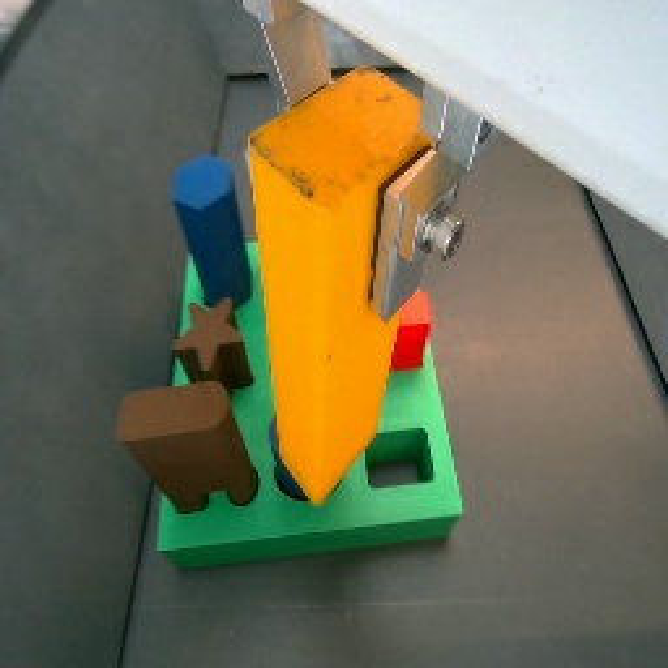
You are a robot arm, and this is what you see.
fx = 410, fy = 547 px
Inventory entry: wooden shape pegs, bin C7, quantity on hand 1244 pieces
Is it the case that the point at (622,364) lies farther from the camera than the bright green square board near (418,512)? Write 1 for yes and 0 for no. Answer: 1
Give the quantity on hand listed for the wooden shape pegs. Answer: The quantity on hand is 1244 pieces.
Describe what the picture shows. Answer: A gripper holds a long orange block above a green board with holes, which has blue, brown and red pieces in it, on a dark grey surface.
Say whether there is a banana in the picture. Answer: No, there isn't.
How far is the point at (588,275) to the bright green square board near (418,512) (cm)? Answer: Around 31.5 cm.
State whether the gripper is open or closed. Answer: Closed around a block
